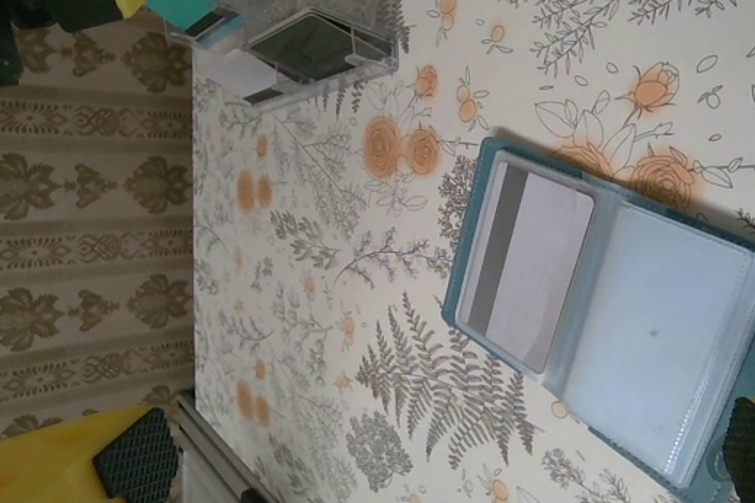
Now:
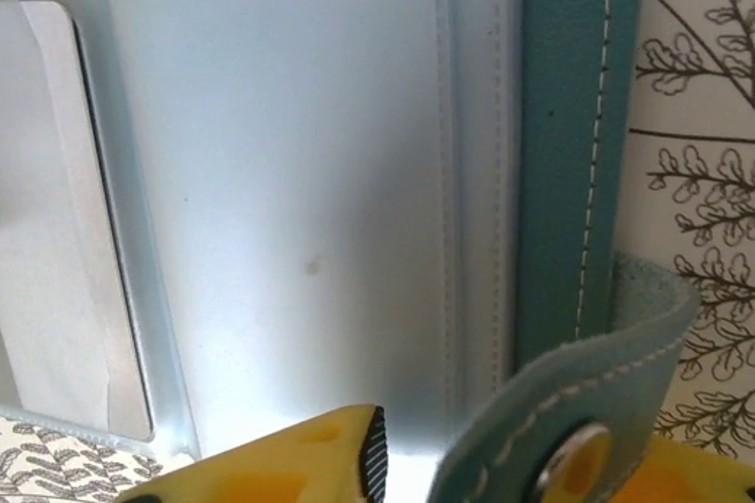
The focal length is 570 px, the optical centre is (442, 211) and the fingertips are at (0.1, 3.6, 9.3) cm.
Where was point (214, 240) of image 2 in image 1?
[616, 309]
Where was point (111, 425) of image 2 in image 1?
[525, 360]
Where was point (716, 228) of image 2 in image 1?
out of view
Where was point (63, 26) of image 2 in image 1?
[589, 207]
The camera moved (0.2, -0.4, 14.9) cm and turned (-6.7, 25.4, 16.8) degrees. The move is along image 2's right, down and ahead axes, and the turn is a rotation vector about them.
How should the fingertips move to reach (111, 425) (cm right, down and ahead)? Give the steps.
Same point in image 1: (525, 360)
Lens distortion: small
Corrected for the turn = (525, 360) rotated by (6.7, -25.4, -16.8) degrees = (302, 300)
Shift in x = 302 - 111 = 191 px
Pixels from centre = 302 - 442 = -140 px
Depth = (focal length · move right - pixels from centre · move ahead) / shift = (570 · 0.2 - (-140) · 14.9) / 191 = (114 - (-2086)) / 191 = 2200 / 191 = 11.5 cm
Right of the camera = (x - centre x) · depth / focal length = (111 - 442) · 11.5 / 570 = -6.7 cm
Down from the camera = (y - centre y) · depth / focal length = (425 - 211) · 11.5 / 570 = 4.3 cm
Offset = (right, down, depth) - fingertips = (-6.7, 4.3, 11.5) - (0.1, 3.6, 9.3) = (-6.8, 0.7, 2.2) cm
If I closed now, would that point be between the fingertips? no
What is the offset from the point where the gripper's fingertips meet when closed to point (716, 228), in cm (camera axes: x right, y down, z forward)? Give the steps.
Same point in image 1: out of view, so can't triangulate
Depth by eye ≈ 7.6 cm
Right of the camera = (x - centre x) · depth / focal length = (716 - 442) · 7.6 / 570 = 3.7 cm
Down from the camera = (y - centre y) · depth / focal length = (228 - 211) · 7.6 / 570 = 0.2 cm
Offset = (right, down, depth) - fingertips = (3.7, 0.2, 7.6) - (0.1, 3.6, 9.3) = (3.6, -3.4, -1.7) cm
If I closed now, would that point be between the fingertips? no
